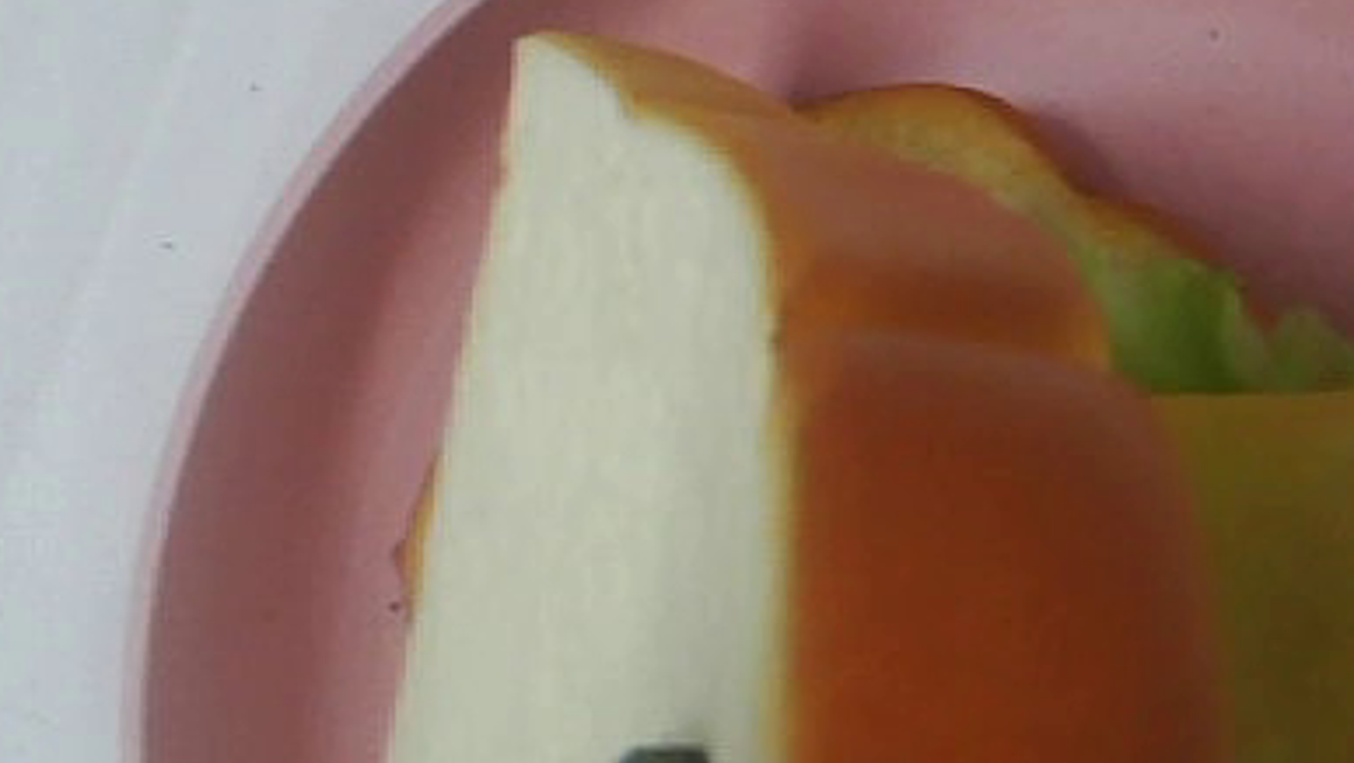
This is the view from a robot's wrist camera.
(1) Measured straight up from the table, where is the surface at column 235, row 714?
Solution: ~1.9 cm.
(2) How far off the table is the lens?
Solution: ~20.3 cm.
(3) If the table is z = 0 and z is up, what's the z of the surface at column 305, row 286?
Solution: ~2.2 cm.
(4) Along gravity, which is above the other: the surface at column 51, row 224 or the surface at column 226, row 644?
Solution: The surface at column 226, row 644.
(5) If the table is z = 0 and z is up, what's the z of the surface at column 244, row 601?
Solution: ~1.9 cm.
